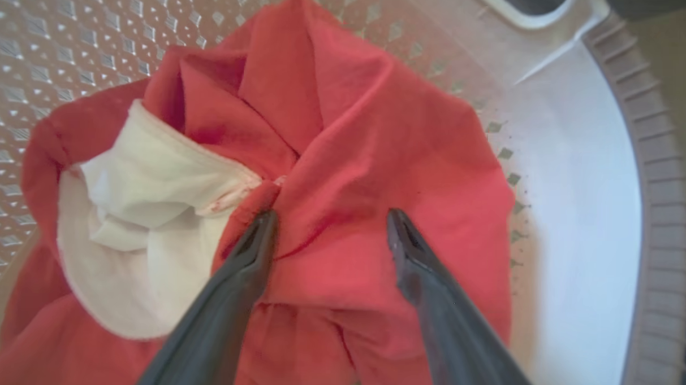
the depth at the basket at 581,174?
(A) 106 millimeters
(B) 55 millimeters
A
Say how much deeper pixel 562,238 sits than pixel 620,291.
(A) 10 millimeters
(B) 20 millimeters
B
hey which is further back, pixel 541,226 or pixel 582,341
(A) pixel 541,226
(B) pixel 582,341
A
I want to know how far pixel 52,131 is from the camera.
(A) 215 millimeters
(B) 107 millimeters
B
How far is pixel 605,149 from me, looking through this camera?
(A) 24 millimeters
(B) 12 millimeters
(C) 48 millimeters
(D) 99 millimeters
D
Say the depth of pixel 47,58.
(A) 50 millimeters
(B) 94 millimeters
B
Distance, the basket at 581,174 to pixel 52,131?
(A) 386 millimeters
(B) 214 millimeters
B
